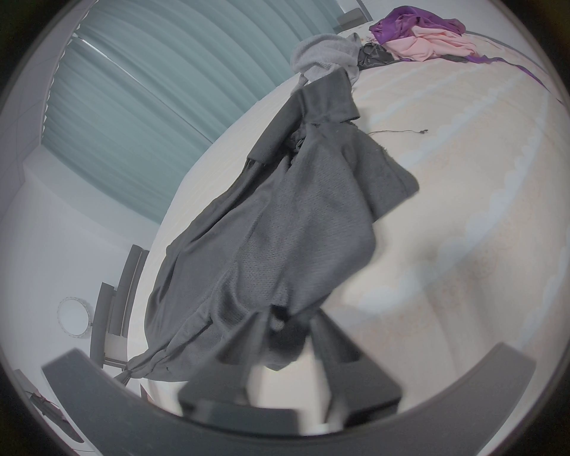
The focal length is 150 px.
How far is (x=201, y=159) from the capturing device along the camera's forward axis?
968mm

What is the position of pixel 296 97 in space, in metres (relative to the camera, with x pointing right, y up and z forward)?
(0.014, 0.153, 0.146)

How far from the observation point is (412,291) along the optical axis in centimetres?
6.8

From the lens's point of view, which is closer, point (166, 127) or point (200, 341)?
point (200, 341)

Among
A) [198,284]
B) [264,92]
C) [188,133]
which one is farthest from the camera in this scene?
[188,133]

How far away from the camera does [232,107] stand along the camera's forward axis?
1100 mm

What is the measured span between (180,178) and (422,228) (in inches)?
79.57

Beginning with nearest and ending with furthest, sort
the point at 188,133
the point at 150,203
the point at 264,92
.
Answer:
the point at 264,92, the point at 188,133, the point at 150,203

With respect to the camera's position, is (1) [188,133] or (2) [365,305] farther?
(1) [188,133]

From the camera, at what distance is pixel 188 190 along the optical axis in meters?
0.641

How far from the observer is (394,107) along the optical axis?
0.435 feet

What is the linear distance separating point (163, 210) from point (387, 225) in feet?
8.182

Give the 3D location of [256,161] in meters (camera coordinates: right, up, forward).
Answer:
(-0.036, 0.088, 0.189)

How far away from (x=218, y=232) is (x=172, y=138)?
64.41 inches

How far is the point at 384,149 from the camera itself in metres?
0.110

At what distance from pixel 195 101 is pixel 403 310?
5.551ft

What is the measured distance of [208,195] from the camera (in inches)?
14.17

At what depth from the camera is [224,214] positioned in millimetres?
233

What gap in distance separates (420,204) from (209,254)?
0.809ft

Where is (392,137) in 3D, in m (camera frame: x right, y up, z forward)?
(0.107, 0.091, 0.119)

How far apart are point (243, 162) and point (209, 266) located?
0.229 metres

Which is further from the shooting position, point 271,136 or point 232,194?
point 232,194

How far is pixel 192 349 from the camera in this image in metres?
0.161
